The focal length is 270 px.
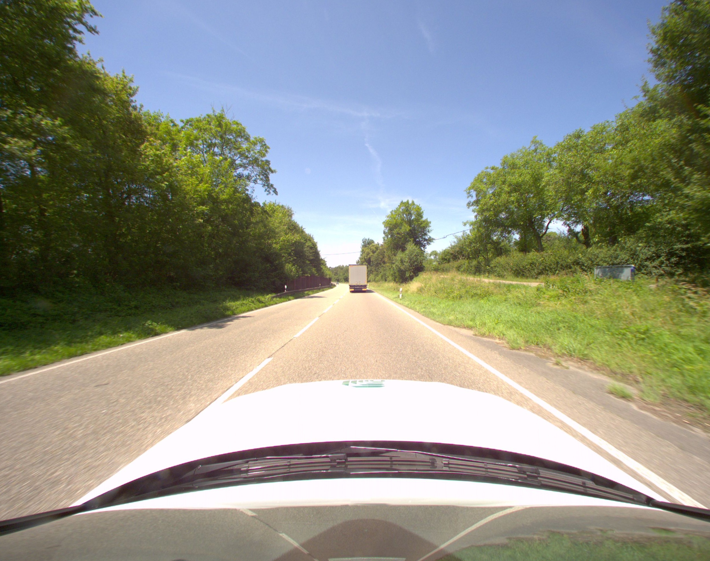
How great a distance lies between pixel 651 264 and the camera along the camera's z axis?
53.6 ft

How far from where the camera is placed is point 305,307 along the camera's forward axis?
54.3 feet

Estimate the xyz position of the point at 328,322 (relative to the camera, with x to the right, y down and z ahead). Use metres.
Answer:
(-1.21, 1.63, 10.13)

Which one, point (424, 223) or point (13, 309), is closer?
point (13, 309)

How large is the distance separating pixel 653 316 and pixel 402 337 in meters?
5.29

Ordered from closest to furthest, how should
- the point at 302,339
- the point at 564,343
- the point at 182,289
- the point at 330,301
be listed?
1. the point at 564,343
2. the point at 302,339
3. the point at 182,289
4. the point at 330,301

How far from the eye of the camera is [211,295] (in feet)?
58.2

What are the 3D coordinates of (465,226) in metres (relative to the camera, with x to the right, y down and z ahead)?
(13.13, -6.50, 33.06)

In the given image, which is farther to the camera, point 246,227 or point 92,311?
point 246,227

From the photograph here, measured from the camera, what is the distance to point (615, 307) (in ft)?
20.4

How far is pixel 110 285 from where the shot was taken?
12.0 m

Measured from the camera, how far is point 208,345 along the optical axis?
6669 millimetres

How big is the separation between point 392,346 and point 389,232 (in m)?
44.7

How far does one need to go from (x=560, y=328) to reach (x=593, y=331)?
63 centimetres

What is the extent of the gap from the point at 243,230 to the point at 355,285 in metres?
16.8

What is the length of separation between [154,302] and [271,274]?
18437 millimetres

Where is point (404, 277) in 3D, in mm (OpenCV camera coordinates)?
(7231, -217, 42593)

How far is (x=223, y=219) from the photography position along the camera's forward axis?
19.3 meters

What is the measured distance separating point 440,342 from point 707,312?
4591 millimetres

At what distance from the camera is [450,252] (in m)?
50.8

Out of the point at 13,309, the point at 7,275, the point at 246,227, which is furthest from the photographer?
the point at 246,227

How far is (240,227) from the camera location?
21669 millimetres

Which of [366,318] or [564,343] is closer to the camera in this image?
[564,343]
